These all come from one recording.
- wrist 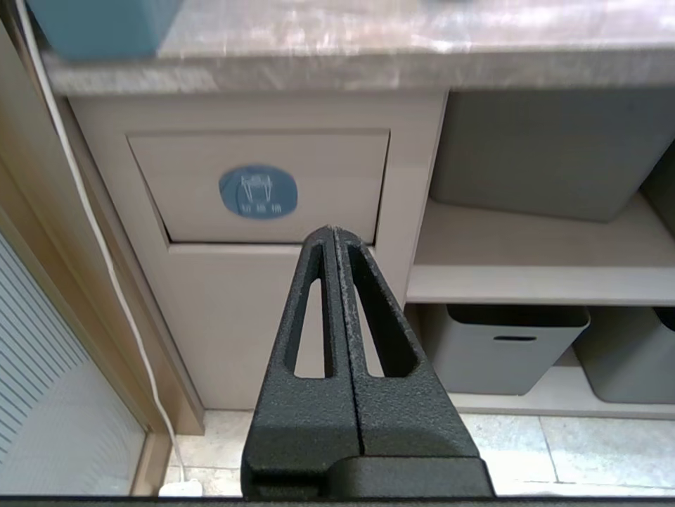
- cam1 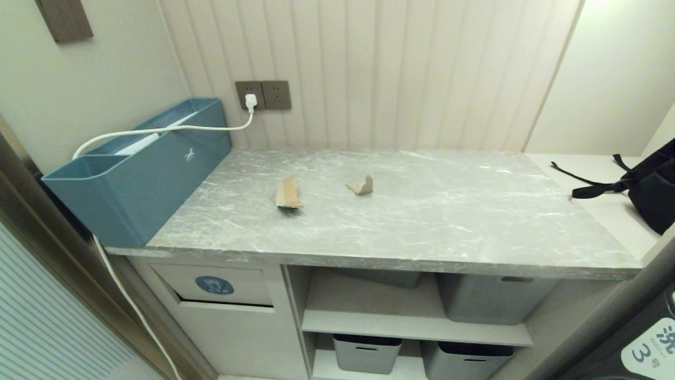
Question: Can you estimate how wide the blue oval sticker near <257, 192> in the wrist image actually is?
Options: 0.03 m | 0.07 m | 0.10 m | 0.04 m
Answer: 0.10 m

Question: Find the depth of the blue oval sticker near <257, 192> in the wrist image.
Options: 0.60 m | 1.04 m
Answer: 0.60 m

